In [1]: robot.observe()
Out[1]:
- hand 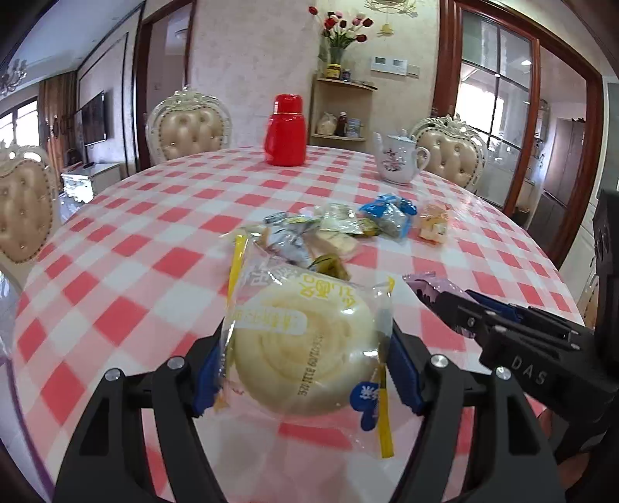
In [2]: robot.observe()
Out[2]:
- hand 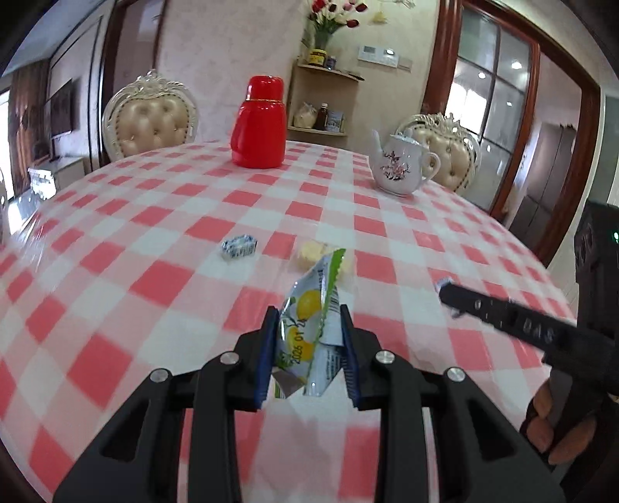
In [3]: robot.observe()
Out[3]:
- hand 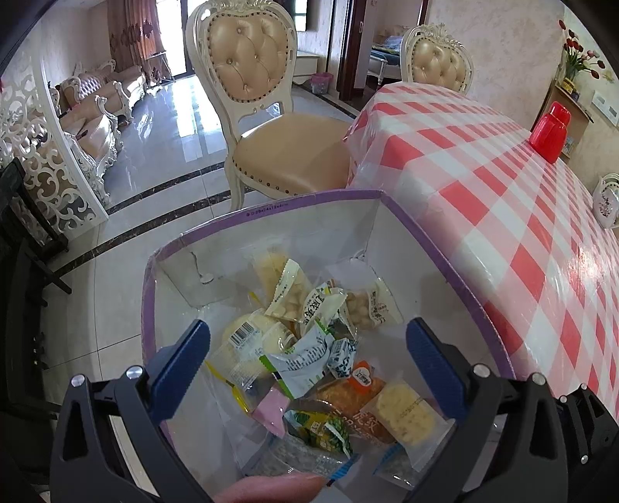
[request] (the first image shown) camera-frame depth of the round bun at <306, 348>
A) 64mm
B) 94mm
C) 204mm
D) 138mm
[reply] B
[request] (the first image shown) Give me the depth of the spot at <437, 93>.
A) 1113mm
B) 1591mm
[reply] A
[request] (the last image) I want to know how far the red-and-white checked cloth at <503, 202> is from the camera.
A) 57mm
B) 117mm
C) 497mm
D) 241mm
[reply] D
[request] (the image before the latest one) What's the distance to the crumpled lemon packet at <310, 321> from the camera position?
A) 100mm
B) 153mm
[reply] A
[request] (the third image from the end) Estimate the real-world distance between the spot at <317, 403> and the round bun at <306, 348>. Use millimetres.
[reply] 25mm
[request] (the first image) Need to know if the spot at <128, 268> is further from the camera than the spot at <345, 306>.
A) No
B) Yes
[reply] B
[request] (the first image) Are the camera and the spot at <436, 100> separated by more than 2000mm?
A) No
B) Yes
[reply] A
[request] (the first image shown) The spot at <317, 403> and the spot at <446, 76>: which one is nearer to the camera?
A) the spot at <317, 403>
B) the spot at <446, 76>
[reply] A
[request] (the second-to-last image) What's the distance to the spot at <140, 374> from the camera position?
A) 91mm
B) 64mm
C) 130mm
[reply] C
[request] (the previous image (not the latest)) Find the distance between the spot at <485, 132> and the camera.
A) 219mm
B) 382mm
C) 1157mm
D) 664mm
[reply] C
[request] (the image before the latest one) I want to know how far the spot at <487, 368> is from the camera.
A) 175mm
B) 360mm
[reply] A
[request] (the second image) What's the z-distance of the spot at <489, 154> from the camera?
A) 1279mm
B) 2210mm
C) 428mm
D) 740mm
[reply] A
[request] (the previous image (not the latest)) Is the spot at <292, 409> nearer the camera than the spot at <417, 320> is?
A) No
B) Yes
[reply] B
